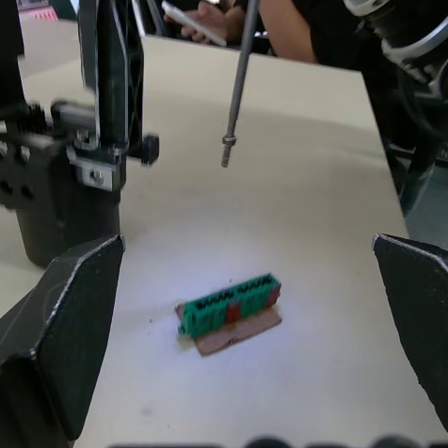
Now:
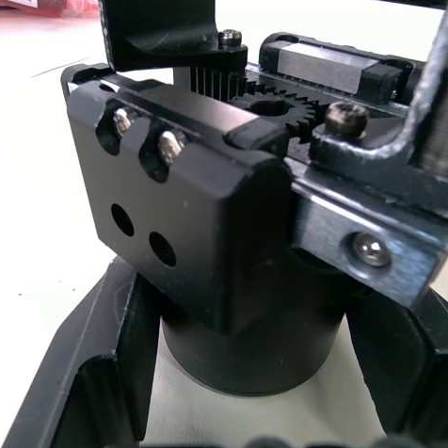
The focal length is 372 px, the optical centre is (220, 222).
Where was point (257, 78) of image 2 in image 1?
[52, 124]
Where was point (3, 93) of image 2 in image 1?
out of view
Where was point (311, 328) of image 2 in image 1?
[86, 228]
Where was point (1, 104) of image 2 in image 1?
out of view
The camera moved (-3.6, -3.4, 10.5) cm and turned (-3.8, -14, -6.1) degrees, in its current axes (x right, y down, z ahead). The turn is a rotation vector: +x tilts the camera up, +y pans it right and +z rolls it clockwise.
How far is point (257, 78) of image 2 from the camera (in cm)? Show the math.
In image 1: (52, 124)
Lens distortion: small
With the camera's turn undone = (52, 124) rotated by (3.8, 14, 6.1) degrees = (162, 93)
Disparity in x = 162 − 257 = -95 px
Pixels from centre = 162 − 220 = -58 px
Depth = (focal length × move right − pixels from centre × move ahead) ÷ disparity = (372 × (-3.6) − (-58) × 10.5) ÷ (-95) = (-1339.2 − (-609)) ÷ (-95) = -730.2 ÷ (-95) = 7.7 cm
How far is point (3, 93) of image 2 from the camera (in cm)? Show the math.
In image 1: out of view, so can't triangulate
Depth by eye ≈ 21.5 cm
